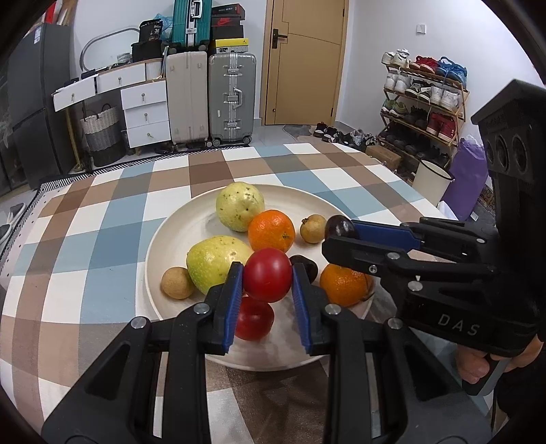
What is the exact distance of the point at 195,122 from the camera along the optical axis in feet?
5.745

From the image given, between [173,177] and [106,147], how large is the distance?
71.61 inches

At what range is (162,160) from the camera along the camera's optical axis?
1.341ft

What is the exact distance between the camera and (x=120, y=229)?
0.796 ft

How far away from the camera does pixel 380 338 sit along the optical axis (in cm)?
6.0

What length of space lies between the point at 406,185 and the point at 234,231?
0.395m

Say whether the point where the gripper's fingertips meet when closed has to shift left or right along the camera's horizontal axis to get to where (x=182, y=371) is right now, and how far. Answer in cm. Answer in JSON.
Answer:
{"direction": "left", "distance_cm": 2.4}

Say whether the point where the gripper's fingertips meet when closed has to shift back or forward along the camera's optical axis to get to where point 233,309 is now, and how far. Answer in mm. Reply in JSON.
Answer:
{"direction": "back", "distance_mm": 49}

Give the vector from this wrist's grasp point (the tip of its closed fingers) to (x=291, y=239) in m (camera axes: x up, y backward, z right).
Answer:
(0.009, -0.079, 0.025)

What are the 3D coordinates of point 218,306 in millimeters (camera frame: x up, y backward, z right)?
(-37, -77, -19)

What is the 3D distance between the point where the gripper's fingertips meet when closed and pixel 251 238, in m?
0.078

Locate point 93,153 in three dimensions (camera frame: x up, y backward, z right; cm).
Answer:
(57.7, -143.5, -166.1)

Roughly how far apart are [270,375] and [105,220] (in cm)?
30.4

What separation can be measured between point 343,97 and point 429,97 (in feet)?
5.827

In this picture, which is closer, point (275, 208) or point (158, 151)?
point (275, 208)

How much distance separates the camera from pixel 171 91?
4.700ft

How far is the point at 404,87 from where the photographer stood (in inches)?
48.94

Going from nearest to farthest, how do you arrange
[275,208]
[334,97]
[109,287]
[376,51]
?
[109,287]
[275,208]
[376,51]
[334,97]

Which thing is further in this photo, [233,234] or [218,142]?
[218,142]

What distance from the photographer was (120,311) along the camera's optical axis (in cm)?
15.5

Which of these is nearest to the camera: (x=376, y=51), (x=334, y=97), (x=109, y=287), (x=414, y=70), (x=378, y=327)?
(x=378, y=327)

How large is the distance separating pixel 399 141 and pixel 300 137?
1.176 m

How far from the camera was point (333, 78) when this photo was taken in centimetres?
241.5

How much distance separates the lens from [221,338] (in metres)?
0.064

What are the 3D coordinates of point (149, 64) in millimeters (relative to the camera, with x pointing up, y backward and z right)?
(1214, -1176, -953)

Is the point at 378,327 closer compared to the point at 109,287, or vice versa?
the point at 378,327

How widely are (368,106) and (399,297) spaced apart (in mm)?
2810
